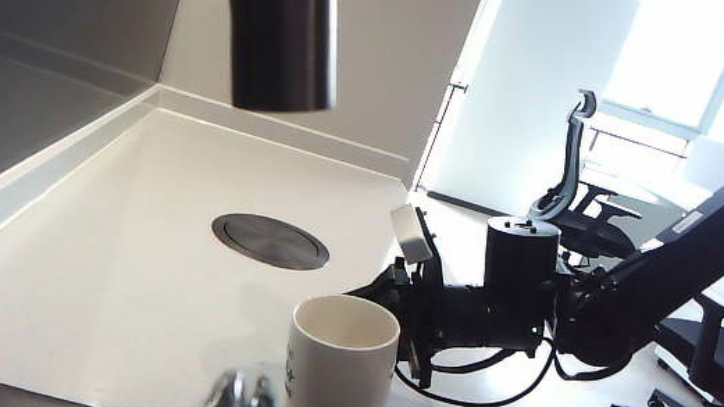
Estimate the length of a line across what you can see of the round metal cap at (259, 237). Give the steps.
Physical size ≈ 16.6 cm
Endpoints: (213, 221), (327, 260)
Size in the image = sqrt((327 - 213)^2 + (260 - 221)^2) = 120 px
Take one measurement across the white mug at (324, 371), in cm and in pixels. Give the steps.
Physical size ≈ 7.9 cm
Endpoints: (287, 366), (389, 381)
Size in the image = sqrt((389 - 287)^2 + (381 - 366)^2) = 103 px
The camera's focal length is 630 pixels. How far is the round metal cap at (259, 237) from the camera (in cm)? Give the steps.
Distance from the camera = focal length * physical size / size in the image = 630 * 16.6 / 120 = 87.2 cm
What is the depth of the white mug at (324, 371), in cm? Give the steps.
Distance from the camera = focal length * physical size / size in the image = 630 * 7.9 / 103 = 48.3 cm
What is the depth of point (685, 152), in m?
4.628
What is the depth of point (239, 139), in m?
1.345
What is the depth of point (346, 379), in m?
0.468
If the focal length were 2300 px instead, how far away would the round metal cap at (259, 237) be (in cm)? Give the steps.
Distance from the camera = focal length * physical size / size in the image = 2300 * 16.6 / 120 = 318.2 cm
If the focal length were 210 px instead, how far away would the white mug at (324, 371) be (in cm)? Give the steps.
Distance from the camera = focal length * physical size / size in the image = 210 * 7.9 / 103 = 16.1 cm
